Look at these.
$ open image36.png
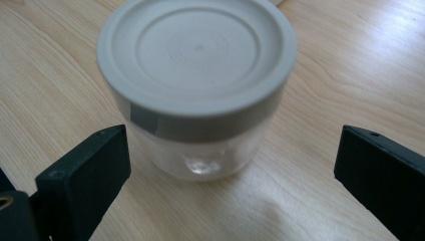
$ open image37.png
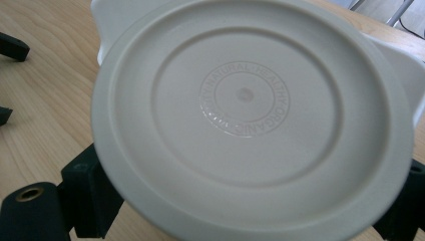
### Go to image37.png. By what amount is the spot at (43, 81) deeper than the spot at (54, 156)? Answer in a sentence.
Depth difference is 5.1 cm.

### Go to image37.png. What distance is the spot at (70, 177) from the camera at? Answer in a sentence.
That's 6.4 cm.

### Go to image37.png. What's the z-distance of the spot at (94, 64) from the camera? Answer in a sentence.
That's 26.2 cm.

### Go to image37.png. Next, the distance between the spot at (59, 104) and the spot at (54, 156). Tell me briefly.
6.1 cm

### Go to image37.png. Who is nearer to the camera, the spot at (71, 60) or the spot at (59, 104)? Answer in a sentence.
I'd say the spot at (59, 104).

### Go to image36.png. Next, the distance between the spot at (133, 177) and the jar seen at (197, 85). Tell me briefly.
Approximately 9.3 cm.

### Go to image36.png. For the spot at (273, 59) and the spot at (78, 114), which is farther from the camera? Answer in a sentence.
The spot at (78, 114) is the more distant one.

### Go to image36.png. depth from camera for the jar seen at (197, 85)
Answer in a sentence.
It's about 8.2 cm away.

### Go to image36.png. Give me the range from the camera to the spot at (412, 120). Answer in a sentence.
The spot at (412, 120) sits about 17.1 cm away.

